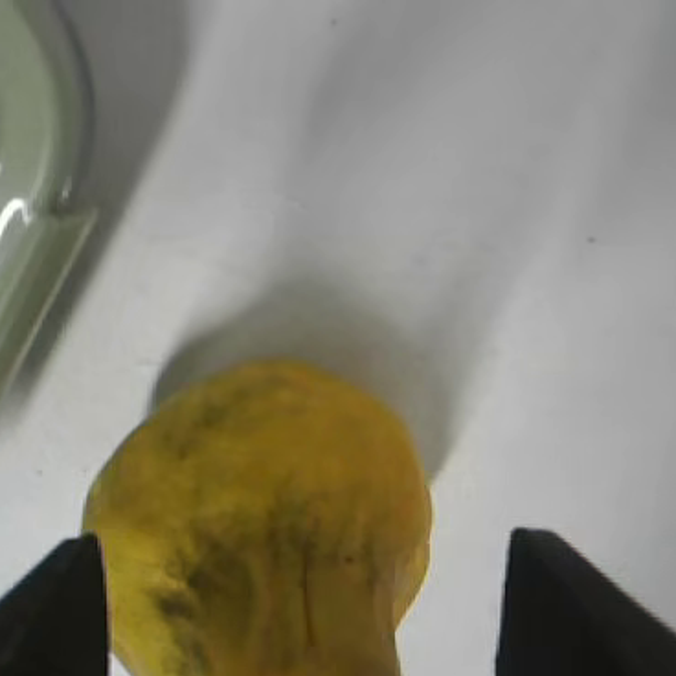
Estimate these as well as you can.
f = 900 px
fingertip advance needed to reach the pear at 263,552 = 2.5 cm.
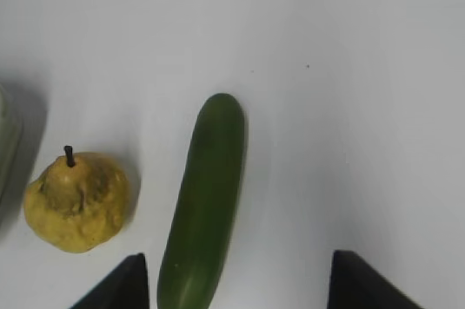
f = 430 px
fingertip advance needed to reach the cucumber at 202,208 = 16.8 cm.
